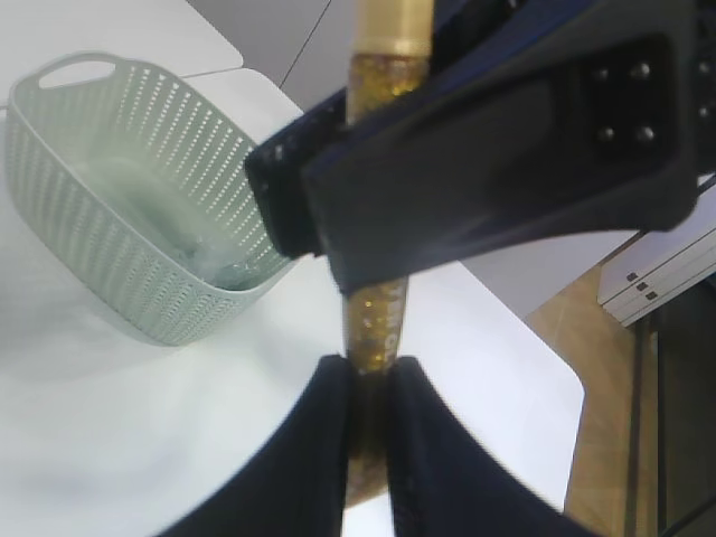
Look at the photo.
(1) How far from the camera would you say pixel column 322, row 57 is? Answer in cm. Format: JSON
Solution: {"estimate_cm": 121.1}
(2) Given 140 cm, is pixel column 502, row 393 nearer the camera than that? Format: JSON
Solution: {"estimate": true}
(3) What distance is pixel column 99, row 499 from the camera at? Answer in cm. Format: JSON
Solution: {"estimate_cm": 31.7}
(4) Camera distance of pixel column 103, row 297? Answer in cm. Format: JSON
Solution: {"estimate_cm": 39.2}
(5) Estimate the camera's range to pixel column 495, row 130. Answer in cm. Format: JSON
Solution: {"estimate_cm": 9.0}
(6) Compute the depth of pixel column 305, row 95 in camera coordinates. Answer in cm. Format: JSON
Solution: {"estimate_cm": 127.2}
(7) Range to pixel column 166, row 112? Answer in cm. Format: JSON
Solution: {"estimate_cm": 47.3}
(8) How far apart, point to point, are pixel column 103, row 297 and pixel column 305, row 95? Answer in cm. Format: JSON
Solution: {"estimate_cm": 96.4}
